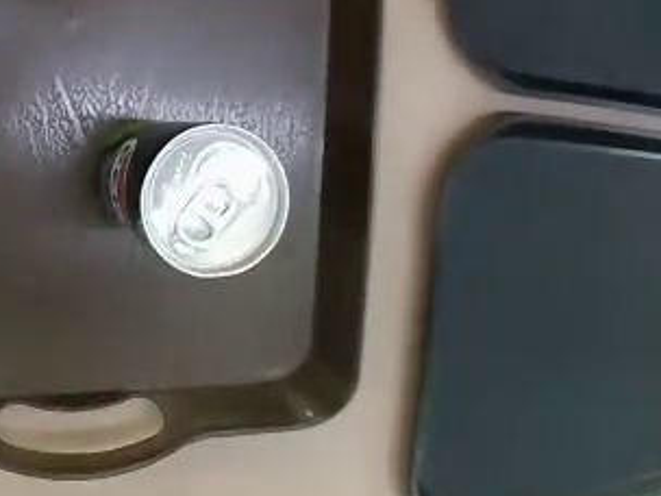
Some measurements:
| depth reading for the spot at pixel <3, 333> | 35.7 centimetres |
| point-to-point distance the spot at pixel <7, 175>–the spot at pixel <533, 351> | 33.9 centimetres |
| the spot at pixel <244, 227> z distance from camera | 27.1 centimetres |
